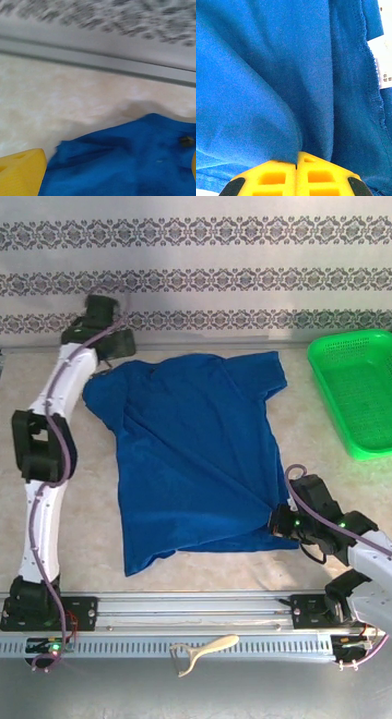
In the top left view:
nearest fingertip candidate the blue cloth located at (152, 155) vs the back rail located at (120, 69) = The blue cloth.
